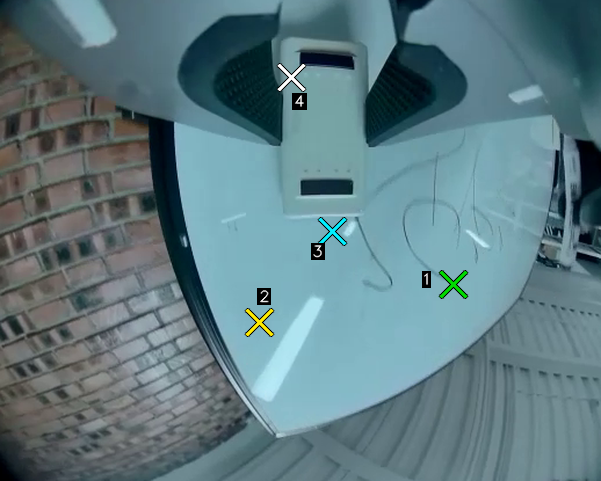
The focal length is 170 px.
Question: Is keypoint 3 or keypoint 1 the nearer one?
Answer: keypoint 3

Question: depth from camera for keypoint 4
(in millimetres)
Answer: approximately 74 millimeters

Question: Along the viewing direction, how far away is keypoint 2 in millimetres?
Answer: approximately 165 millimeters

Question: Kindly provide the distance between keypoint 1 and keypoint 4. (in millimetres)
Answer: approximately 320 millimeters

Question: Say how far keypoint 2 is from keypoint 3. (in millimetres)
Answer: approximately 113 millimeters

